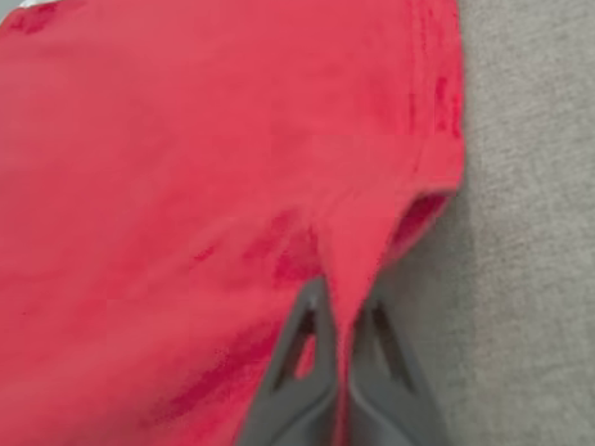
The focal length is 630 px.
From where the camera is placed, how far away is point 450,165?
0.158m

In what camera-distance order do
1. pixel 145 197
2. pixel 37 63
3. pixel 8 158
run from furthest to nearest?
pixel 37 63, pixel 8 158, pixel 145 197

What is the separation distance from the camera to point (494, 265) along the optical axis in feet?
0.470

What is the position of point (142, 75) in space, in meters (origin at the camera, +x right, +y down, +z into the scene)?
(-0.063, -0.060, 0.266)

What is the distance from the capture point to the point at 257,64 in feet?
0.759

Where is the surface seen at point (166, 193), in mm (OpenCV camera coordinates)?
(-42, -9, 207)

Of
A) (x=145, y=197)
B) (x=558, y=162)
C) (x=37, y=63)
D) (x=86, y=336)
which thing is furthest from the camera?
(x=37, y=63)

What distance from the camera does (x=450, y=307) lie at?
0.143 metres

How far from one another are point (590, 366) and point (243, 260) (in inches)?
3.44

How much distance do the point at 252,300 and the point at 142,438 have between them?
4.4cm

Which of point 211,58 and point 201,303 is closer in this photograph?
point 201,303

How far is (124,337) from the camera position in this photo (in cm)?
16.8

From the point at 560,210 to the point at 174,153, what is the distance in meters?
0.129

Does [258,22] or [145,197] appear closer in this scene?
[145,197]

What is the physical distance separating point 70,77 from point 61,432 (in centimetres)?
19.1

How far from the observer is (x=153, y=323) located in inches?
6.51

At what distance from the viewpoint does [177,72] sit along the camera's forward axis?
25.2 centimetres

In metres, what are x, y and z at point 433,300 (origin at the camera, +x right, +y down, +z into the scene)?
(0.032, 0.018, 0.146)

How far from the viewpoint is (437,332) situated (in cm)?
14.1

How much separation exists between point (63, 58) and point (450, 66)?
21.6 cm

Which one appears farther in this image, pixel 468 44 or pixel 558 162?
pixel 468 44

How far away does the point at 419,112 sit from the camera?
174mm

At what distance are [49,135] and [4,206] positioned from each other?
0.037 meters
